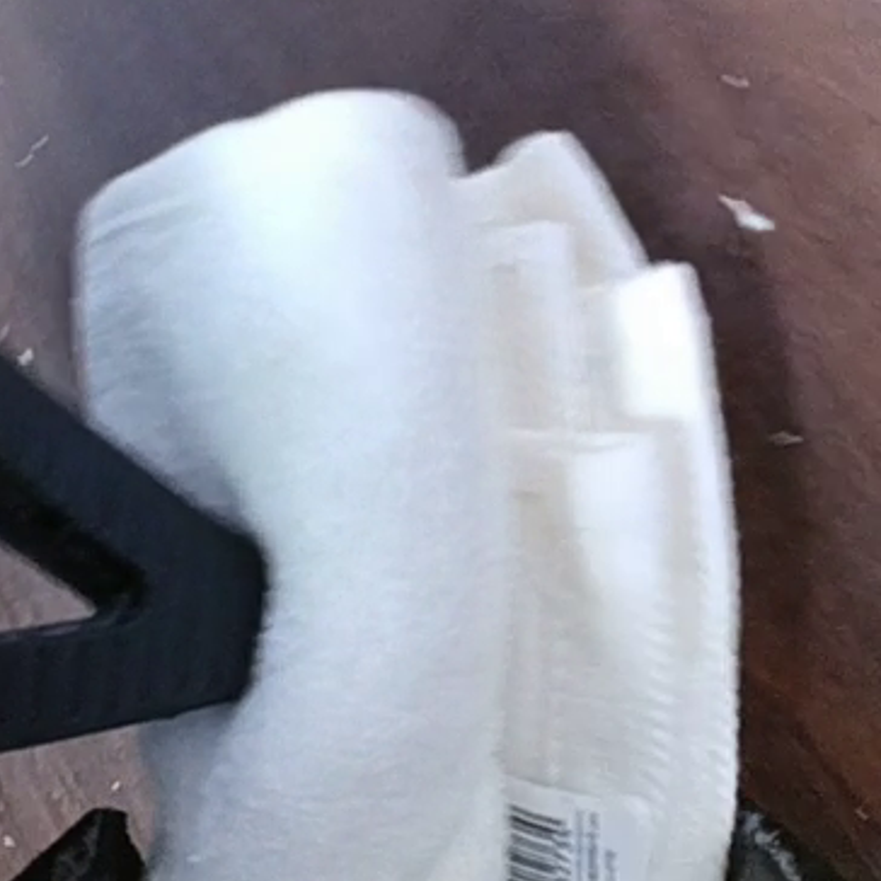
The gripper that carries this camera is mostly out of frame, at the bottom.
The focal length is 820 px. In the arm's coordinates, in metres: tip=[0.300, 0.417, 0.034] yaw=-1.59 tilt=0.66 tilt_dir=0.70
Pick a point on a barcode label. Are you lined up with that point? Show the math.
Barcode label: pixel (577, 848)
Where the gripper would land if lowered straight down: (422, 858)
Gap right in the image ≈ 0.019 m
Gap up in the image ≈ 0.003 m
Image right, in the arm's axes = (cos(yaw), sin(yaw)) = (cos(-1.59), sin(-1.59)) = (-0.019, -1.000)
Image up, in the arm's axes = (-sin(yaw), cos(yaw)) = (1.000, -0.019)
Move = gap right · image right + gap up · image up = 0.019 · (-0.019, -1.000) + 0.003 · (1.000, -0.019) = (0.003, -0.019) m
Goal = tip + move = (0.300, 0.417) + (0.003, -0.019) = (0.303, 0.398) m
Length of the move = √(0.003² + (-0.019)²) = 0.019 m
Lined up (within 0.02 m)? 0.019 < 0.02, so yes
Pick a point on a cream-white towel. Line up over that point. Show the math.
Cream-white towel: pixel (422, 373)
Where the gripper would land if lowered straight down: (422, 858)
Gap right in the image ≈ 0.009 m
Gap up in the image ≈ 0.058 m
Image right, in the arm's axes = (cos(yaw), sin(yaw)) = (cos(-1.59), sin(-1.59)) = (-0.019, -1.000)
Image up, in the arm's axes = (-sin(yaw), cos(yaw)) = (1.000, -0.019)
Move = gap right · image right + gap up · image up = 0.009 · (-0.019, -1.000) + 0.058 · (1.000, -0.019) = (0.058, -0.010) m
Goal = tip + move = (0.300, 0.417) + (0.058, -0.010) = (0.358, 0.407) m
Length of the move = √(0.058² + (-0.010)²) = 0.059 m
Lined up already (within 0.02 m)? 0.059 ≥ 0.02, so no
